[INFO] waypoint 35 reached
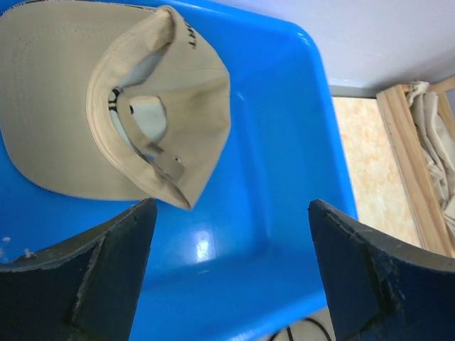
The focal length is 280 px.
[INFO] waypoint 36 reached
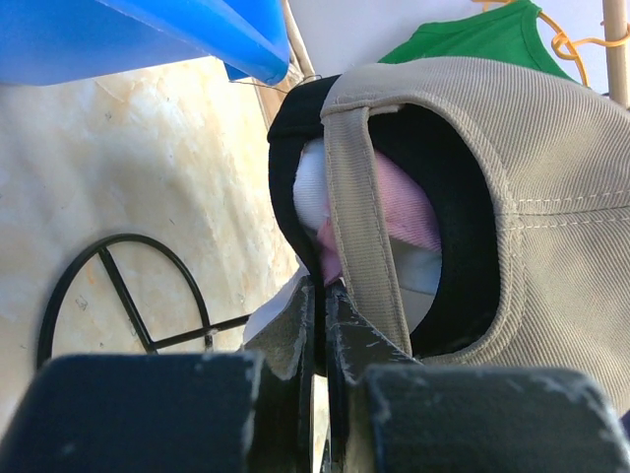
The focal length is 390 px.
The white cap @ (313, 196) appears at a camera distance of 5.2 inches.
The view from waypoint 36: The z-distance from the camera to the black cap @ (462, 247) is 4.9 inches.
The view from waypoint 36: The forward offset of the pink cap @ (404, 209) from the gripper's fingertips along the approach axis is 0.3 inches.
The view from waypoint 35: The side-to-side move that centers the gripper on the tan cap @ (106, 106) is 5.0 inches to the left.
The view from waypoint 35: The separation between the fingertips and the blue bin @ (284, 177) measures 8.7 inches.
